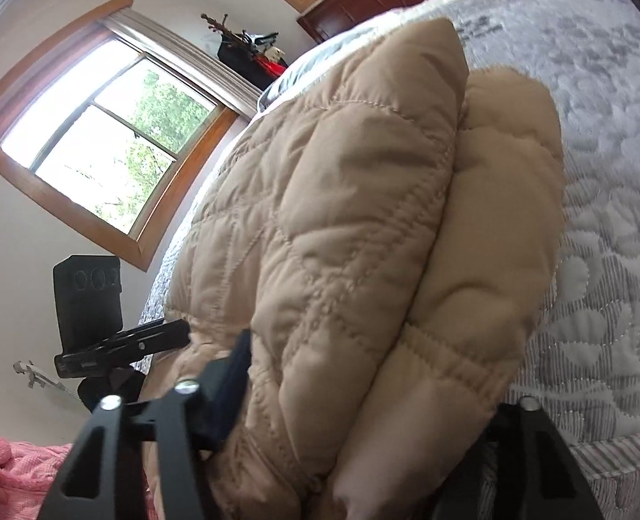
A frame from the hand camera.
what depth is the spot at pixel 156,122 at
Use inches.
~63.1 inches.
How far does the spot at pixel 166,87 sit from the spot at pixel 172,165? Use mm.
~798 millimetres.
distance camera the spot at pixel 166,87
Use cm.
~167.2 centimetres.
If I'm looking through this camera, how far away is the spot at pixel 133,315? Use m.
~1.280 metres.
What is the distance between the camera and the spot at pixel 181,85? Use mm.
~1752 millimetres.
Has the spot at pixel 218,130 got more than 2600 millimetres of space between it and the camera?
No.
